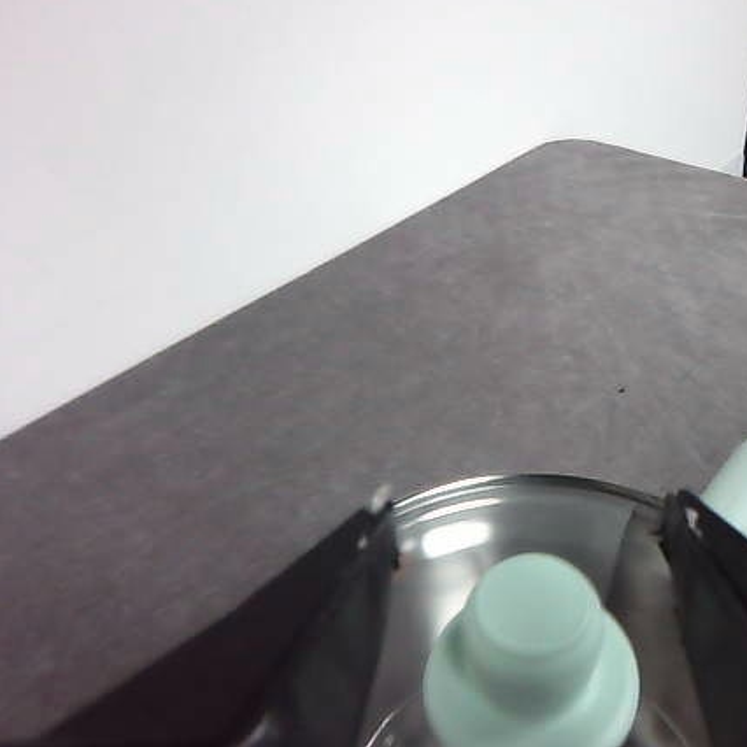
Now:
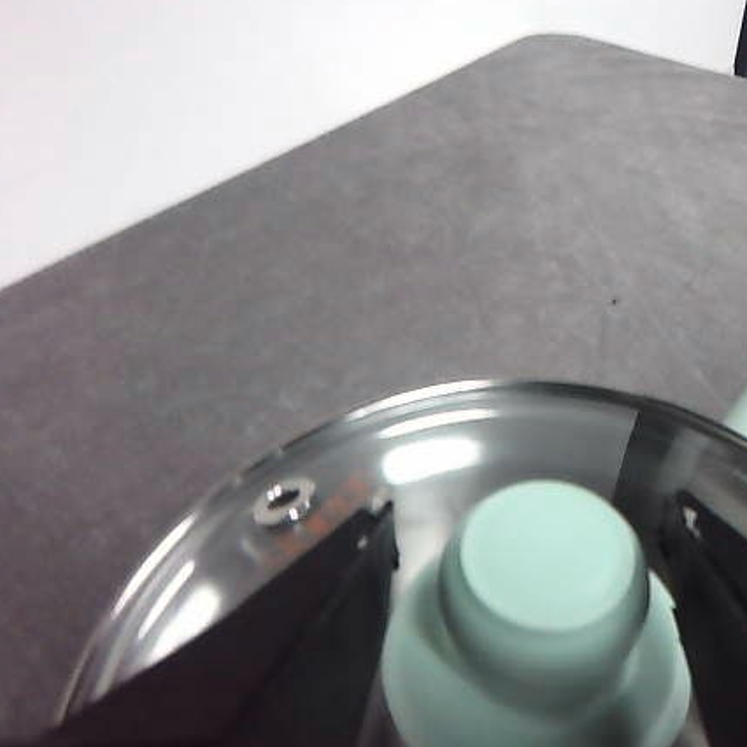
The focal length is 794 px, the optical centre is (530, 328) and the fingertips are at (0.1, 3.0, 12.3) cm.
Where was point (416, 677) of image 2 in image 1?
[449, 695]
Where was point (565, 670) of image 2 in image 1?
[547, 683]
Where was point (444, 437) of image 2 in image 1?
[469, 520]
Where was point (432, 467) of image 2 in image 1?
[461, 548]
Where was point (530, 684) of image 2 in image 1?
[523, 693]
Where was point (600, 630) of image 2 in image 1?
[572, 655]
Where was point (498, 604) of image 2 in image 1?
[501, 638]
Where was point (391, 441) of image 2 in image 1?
[429, 523]
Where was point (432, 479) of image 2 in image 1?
[461, 558]
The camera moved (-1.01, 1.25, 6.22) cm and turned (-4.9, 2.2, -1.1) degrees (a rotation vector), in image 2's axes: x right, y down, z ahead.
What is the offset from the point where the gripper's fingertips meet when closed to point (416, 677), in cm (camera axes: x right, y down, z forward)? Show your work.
Match in image 1: (449, 695)
Lens distortion: small
Corrected for the turn = (449, 695) rotated by (4.9, -2.2, 1.1) degrees = (415, 615)
Disparity in y = 615 - 677 = -62 px
Pixels from centre = 615 - 328 = 287 px
Depth = (focal length * move down - pixels from centre * move ahead) / disparity = (794 * 1.25 - 287 * 6.22) / (-62) = (992.5 - 1785.14) / (-62) = -792.64 / (-62) = 12.8 cm
Right of the camera = (x - centre x) * depth / focal length = (416 - 530) * 12.8 / 794 = -1.8 cm
Down from the camera = (y - centre y) * depth / focal length = (677 - 328) * 12.8 / 794 = 5.6 cm
Offset = (right, down, depth) - fingertips = (-1.8, 5.6, 12.8) - (0.1, 3.0, 12.3) = (-1.9, 2.6, 0.5) cm
If I closed now, would that point be between the fingertips? no
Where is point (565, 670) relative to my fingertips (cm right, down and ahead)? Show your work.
Match in image 1: (547, 683)
Lens distortion: small
Corrected for the turn = (547, 683) rotated by (4.9, -2.2, 1.1) degrees = (510, 604)
Disparity in y = 604 - 670 = -66 px
Pixels from centre = 604 - 328 = 276 px
Depth = (focal length * move down - pixels from centre * move ahead) / disparity = (794 * 1.25 - 276 * 6.22) / (-66) = (992.5 - 1716.72) / (-66) = -724.22 / (-66) = 11.0 cm
Right of the camera = (x - centre x) * depth / focal length = (565 - 530) * 11.0 / 794 = 0.5 cm
Down from the camera = (y - centre y) * depth / focal length = (670 - 328) * 11.0 / 794 = 4.7 cm
Offset = (right, down, depth) - fingertips = (0.5, 4.7, 11.0) - (0.1, 3.0, 12.3) = (0.4, 1.7, -1.3) cm
If I closed now, would that point be between the fingertips? maybe
